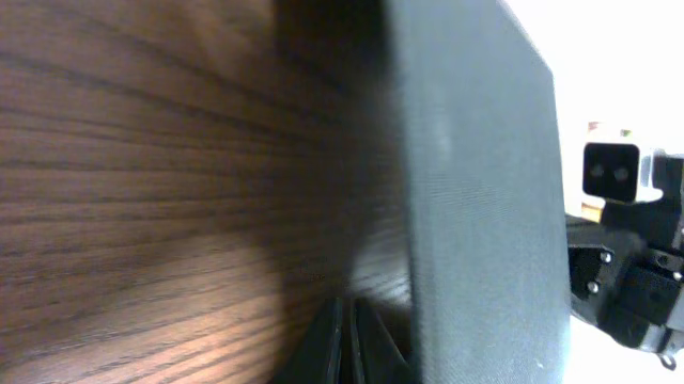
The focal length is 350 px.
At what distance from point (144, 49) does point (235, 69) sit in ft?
0.089

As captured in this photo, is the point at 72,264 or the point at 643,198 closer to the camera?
the point at 72,264

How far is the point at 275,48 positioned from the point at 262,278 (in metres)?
0.082

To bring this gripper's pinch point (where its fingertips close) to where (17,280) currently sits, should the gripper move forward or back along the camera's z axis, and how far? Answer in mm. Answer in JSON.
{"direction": "back", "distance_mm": 22}

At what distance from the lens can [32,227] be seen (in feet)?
0.246

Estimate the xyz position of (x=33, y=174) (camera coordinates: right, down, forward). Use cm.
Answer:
(-6.8, -0.4, 7.4)

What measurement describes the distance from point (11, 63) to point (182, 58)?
37mm

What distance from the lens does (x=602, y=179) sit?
0.241 m

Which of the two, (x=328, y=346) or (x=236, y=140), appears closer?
(x=328, y=346)

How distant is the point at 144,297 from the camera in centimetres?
9.4

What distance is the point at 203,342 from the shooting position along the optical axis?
0.355ft

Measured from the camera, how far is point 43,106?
0.246 ft

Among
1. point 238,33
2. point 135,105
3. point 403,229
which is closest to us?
point 135,105

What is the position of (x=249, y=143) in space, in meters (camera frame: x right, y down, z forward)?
(-0.032, -0.017, 0.117)

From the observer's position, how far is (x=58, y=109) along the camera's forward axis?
0.077 meters

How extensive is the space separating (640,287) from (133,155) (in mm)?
279

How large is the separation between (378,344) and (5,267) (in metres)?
0.079

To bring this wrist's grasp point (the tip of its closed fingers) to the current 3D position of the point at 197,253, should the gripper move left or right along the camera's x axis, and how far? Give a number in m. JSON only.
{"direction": "left", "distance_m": 0.044}

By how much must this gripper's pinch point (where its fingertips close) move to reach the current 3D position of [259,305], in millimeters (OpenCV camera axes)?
(-30, 7, 30)

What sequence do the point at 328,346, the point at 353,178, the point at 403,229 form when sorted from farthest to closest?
the point at 403,229, the point at 353,178, the point at 328,346

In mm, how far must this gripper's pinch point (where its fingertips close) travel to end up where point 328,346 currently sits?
28

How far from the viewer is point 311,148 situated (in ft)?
0.459

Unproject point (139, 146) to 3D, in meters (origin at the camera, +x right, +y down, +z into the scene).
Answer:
(-0.054, -0.012, 0.090)

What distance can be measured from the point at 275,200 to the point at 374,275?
81 millimetres

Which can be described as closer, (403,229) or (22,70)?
(22,70)

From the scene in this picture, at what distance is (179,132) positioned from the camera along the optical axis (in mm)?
98

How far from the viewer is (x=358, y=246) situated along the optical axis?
6.68 inches
